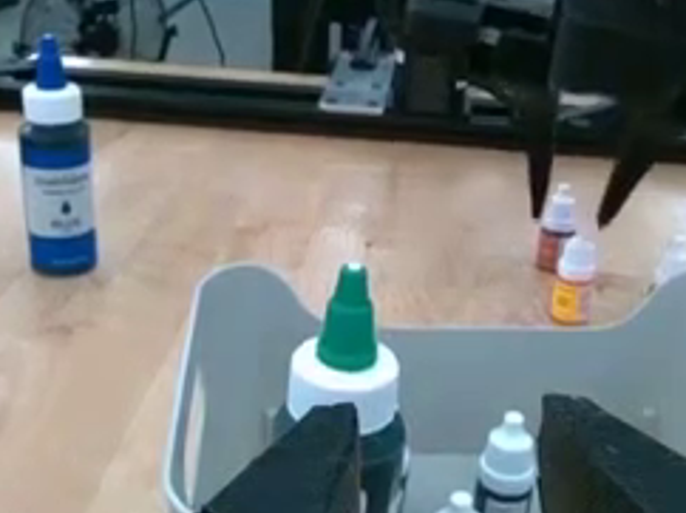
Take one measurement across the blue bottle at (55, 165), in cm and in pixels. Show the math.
Actual size ≈ 11.6 cm
Edge pixels: (47, 35), (63, 272)
Size in pixels = √((63 - 47)² + (272 - 35)²) = 238 px
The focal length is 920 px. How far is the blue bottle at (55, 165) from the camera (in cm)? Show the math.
Depth = focal length · actual size / size in pixels = 920 · 11.6 / 238 = 44.8 cm
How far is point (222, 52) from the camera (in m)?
3.342
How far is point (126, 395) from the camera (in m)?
0.373
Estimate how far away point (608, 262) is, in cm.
51.5
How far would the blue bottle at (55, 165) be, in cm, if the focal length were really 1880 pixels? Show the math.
Depth = focal length · actual size / size in pixels = 1880 · 11.6 / 238 = 91.6 cm
